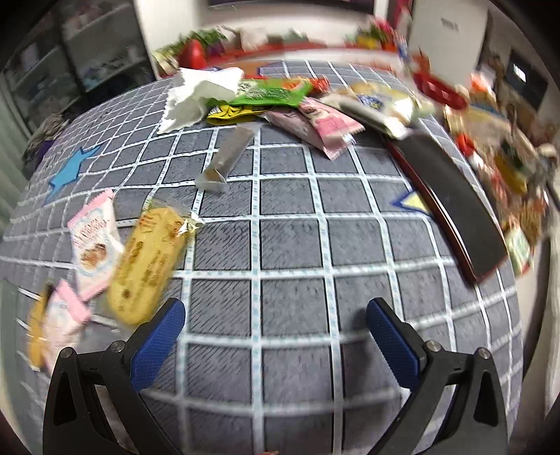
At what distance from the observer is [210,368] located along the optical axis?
120mm
